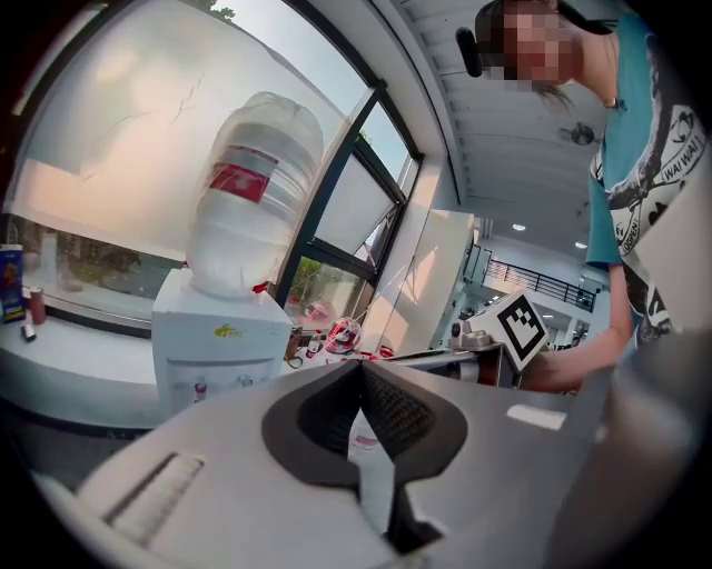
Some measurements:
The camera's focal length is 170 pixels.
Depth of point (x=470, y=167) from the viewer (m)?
1.71 metres.
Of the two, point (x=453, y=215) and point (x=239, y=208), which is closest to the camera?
Point (x=239, y=208).
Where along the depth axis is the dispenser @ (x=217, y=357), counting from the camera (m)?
0.26 metres.
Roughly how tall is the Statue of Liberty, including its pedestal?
It is about 93 metres tall from the ground to the tip of the torch.
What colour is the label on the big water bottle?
The label is mainly red.
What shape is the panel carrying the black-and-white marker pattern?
Square
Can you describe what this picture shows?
A fisheye view over a gripper shows a large water bottle upside down on a white dispenser by the windows, with a person standing on the right.
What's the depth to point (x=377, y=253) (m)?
1.62 metres.
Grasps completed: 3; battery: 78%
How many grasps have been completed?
3 grasps
